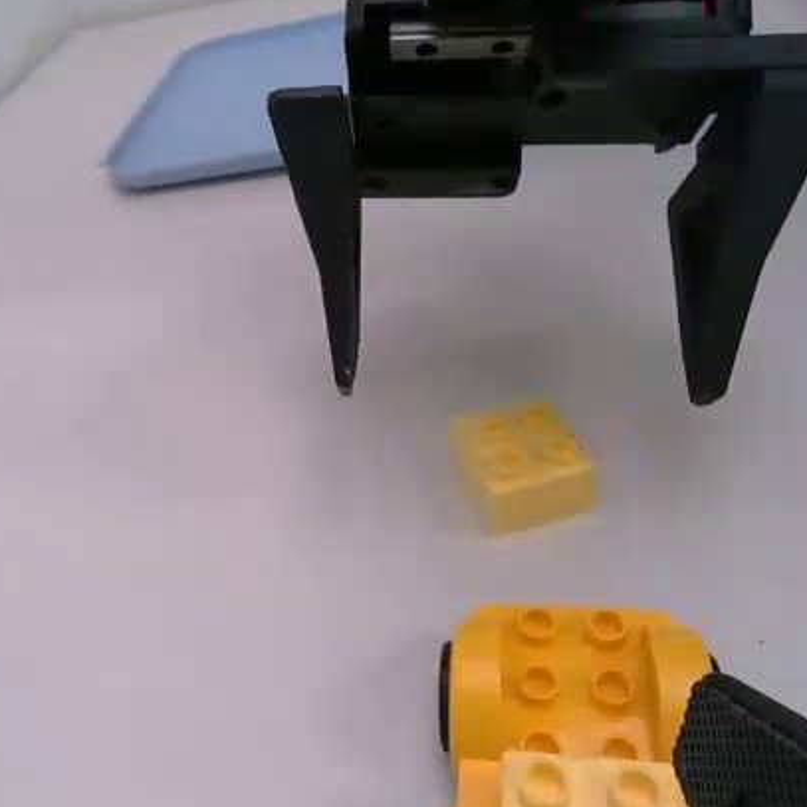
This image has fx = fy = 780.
Operator: how far left-right is the small yellow block at x=524, y=464 relative to the hand
Use a full sentence.
Robot: Measured left/right from the fingertips, the small yellow block at x=524, y=464 sits 6 cm to the right.
